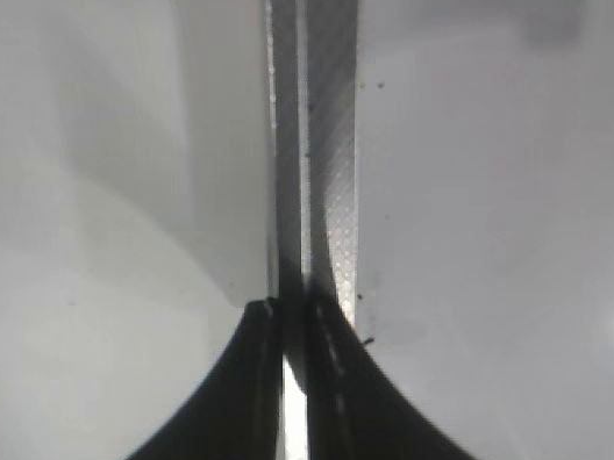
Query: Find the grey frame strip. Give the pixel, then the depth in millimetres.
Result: x=312, y=109, 105 mm
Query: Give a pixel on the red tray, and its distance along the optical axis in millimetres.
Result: I can't see the red tray here.
